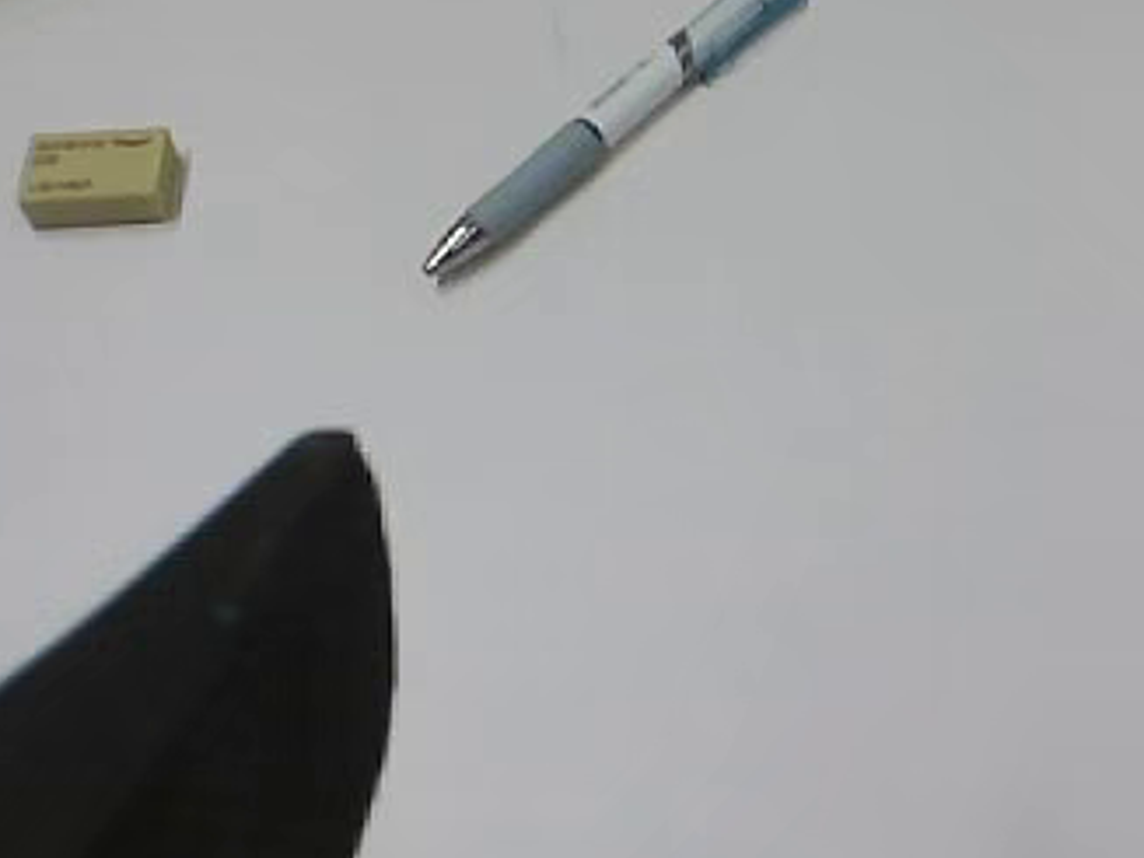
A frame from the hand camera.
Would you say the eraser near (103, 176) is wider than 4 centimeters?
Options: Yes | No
No
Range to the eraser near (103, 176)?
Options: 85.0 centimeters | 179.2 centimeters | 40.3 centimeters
40.3 centimeters
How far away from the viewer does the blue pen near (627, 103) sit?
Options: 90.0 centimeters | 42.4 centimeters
42.4 centimeters
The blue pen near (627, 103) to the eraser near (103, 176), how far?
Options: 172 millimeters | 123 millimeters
123 millimeters
